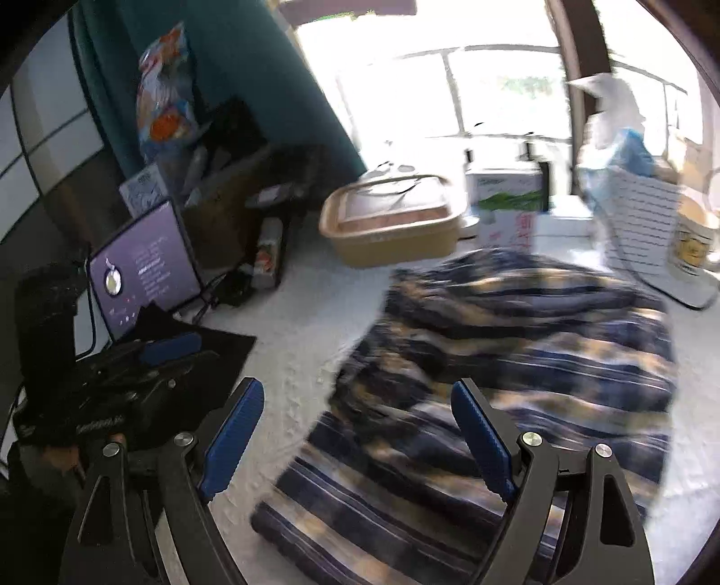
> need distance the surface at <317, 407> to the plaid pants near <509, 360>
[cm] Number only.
15.6
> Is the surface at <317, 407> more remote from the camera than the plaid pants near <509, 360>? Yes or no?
yes
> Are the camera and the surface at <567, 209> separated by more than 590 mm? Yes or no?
no
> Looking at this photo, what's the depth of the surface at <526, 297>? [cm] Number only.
16.3
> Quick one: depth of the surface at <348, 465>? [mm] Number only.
167
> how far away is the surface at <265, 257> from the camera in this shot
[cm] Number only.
32.8
